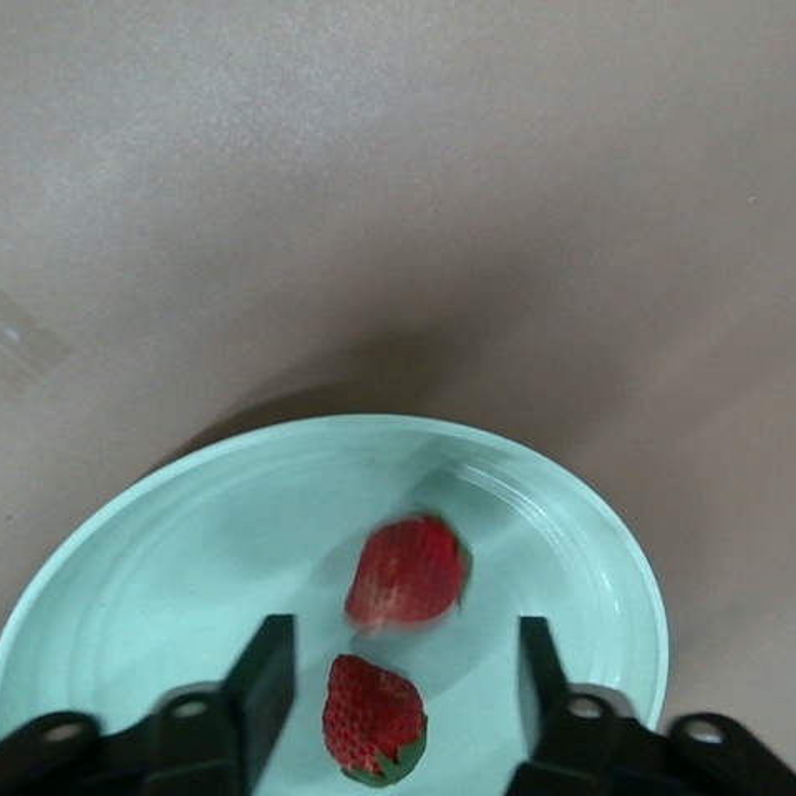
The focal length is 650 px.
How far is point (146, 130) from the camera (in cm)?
15.4
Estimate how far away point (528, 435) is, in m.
0.200
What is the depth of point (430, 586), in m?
0.184
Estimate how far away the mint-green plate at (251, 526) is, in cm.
17.9
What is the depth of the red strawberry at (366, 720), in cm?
19.3
